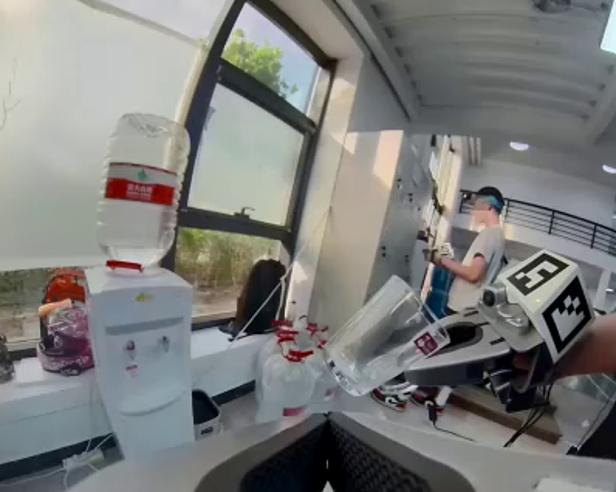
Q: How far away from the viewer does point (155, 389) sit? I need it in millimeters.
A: ~645 mm.
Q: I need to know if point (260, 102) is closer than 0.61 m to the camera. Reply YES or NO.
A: NO.
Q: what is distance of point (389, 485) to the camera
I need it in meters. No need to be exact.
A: ~0.04 m.
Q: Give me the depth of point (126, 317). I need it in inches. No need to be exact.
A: ~22 in.
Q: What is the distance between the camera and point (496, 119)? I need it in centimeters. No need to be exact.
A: ~208 cm.
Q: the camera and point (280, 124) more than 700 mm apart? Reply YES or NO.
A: YES.
